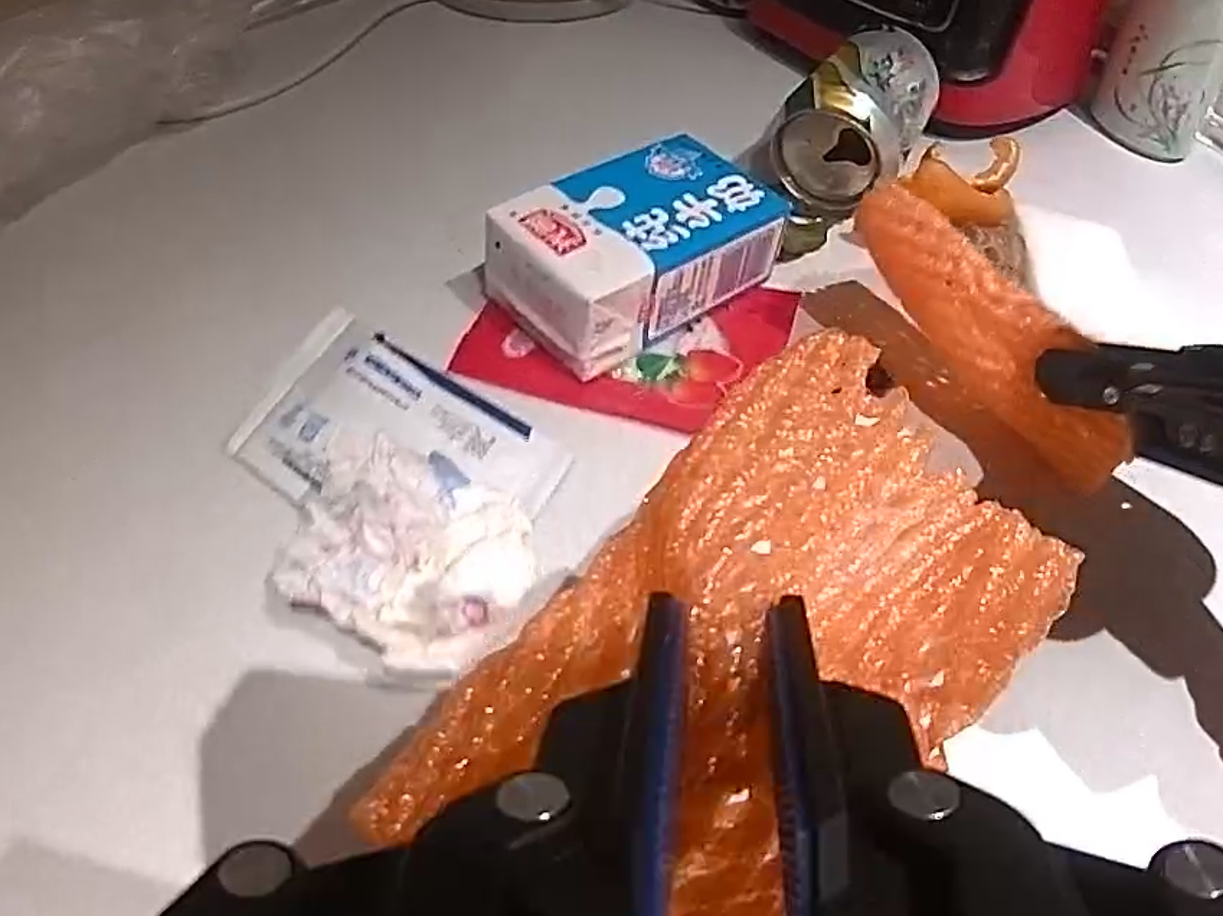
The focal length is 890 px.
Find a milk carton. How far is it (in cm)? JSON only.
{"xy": [604, 258], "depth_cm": 30.8}
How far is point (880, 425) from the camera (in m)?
0.157
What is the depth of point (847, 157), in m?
0.398
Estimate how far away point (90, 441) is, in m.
0.269
